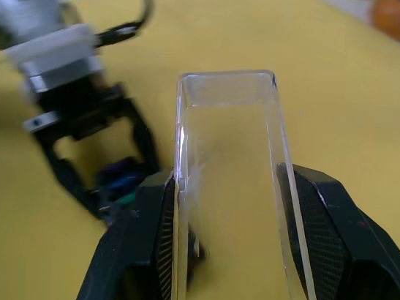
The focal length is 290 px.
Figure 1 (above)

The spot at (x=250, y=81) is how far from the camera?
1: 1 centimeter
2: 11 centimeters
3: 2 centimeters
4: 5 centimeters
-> 2
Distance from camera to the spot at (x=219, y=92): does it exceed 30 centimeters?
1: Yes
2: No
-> 2
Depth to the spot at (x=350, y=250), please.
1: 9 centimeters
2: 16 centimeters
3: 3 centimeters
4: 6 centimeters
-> 4
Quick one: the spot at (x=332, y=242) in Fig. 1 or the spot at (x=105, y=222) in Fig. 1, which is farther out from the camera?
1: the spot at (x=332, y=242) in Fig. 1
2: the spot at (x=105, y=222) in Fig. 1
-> 2
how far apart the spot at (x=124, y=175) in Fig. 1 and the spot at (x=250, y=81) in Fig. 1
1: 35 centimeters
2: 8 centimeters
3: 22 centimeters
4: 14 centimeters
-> 4
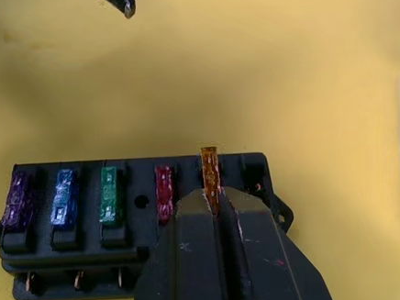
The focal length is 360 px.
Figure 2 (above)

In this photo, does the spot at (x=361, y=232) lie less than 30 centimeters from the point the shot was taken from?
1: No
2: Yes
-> 2
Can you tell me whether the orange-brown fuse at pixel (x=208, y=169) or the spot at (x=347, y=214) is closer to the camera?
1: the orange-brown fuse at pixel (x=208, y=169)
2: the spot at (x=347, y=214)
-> 1
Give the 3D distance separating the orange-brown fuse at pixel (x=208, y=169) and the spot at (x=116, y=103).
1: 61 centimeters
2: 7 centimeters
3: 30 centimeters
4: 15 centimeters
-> 2
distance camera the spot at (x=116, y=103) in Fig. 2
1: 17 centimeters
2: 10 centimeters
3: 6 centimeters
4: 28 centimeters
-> 1
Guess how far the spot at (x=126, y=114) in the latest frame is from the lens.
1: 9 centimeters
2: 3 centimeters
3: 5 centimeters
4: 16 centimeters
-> 4
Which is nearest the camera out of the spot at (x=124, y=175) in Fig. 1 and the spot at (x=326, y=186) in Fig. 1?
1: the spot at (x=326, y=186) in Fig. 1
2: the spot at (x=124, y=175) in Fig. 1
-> 1
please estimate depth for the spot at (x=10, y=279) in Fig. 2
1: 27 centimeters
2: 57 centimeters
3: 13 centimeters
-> 3
